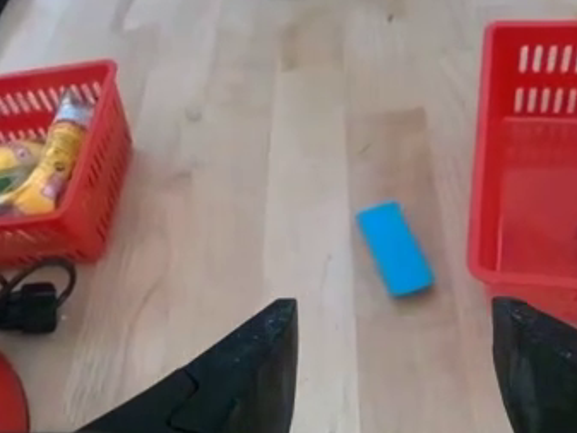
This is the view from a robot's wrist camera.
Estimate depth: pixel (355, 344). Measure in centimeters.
About 25.3 cm.
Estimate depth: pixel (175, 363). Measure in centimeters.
About 27.0 cm.
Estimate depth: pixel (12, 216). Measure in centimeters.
About 28.3 cm.
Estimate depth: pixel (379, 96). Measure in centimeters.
About 34.7 cm.
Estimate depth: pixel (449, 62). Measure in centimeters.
About 35.1 cm.
